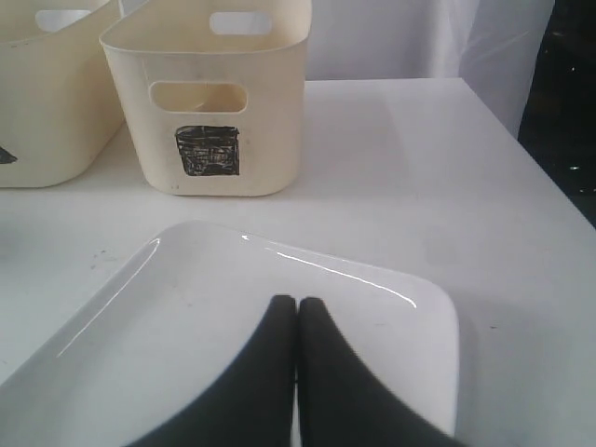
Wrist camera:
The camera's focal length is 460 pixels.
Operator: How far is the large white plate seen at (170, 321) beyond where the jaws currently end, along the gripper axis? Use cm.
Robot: Around 18.2 centimeters.
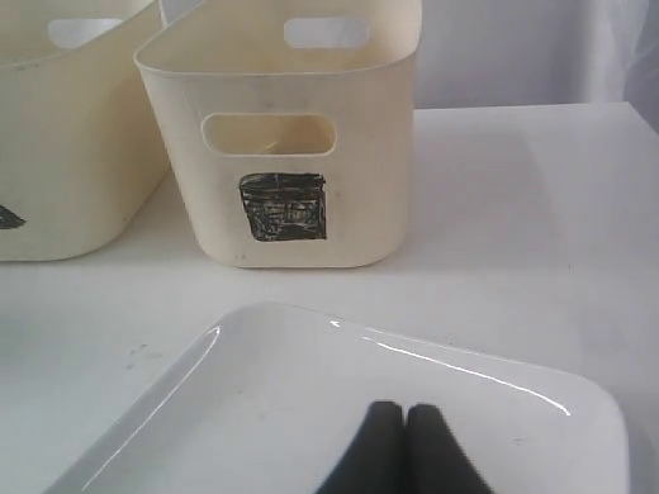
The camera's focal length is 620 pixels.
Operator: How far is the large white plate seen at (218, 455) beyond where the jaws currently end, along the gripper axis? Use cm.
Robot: Around 17.2 centimeters.
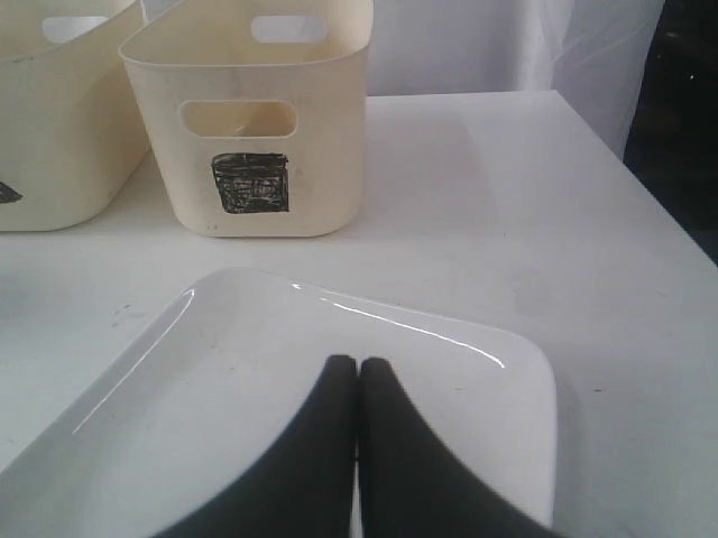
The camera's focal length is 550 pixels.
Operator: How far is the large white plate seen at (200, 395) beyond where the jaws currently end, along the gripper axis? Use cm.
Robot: Around 17.8 centimeters.
